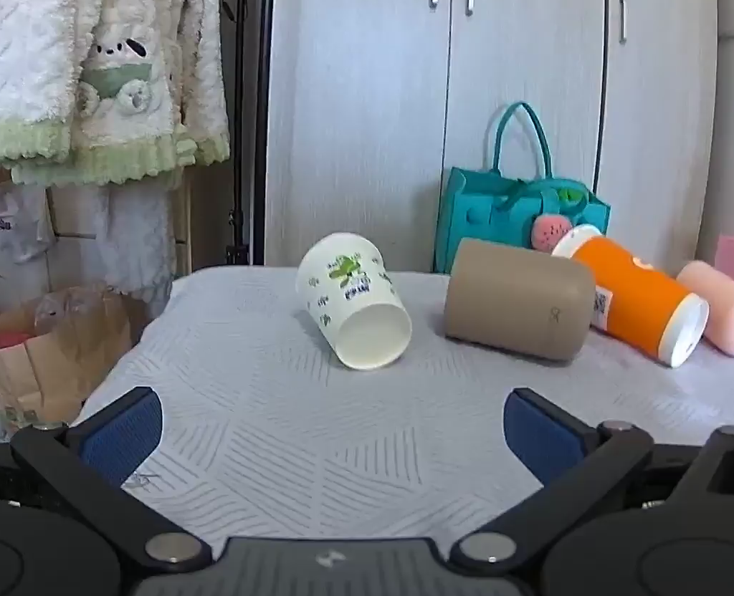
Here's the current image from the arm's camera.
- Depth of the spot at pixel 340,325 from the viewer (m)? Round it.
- Approx. 0.33 metres
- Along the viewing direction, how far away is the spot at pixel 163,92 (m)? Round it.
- Approx. 0.66 metres
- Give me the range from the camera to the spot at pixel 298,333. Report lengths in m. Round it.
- Approx. 0.39 metres
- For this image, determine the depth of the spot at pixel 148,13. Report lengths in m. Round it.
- Approx. 0.61 metres
